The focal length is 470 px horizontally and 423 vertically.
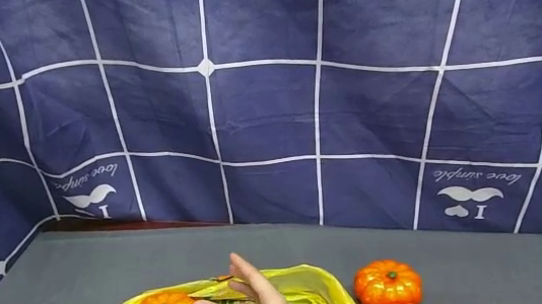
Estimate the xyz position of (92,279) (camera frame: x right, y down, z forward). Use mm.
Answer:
(-258, 203, 636)

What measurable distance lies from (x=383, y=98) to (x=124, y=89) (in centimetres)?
35.3

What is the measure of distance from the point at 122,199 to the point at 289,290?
1.079 ft

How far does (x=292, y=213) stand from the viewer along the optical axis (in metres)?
0.752

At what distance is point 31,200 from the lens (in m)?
0.753

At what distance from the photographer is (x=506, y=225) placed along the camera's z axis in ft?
2.443

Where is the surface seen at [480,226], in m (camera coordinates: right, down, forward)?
(0.338, 0.135, 0.760)

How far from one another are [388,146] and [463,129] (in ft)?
0.329

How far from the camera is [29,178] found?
761 millimetres

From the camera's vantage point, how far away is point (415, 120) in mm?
660

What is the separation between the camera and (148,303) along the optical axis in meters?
0.524

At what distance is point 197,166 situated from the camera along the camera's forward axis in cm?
70.9

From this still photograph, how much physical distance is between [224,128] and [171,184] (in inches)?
5.96

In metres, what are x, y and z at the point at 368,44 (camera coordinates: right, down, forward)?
(0.116, -0.140, 0.601)

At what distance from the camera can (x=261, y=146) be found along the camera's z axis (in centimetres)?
69.5

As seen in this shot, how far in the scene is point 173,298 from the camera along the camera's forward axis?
53.4cm

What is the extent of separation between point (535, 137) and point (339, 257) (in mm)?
320
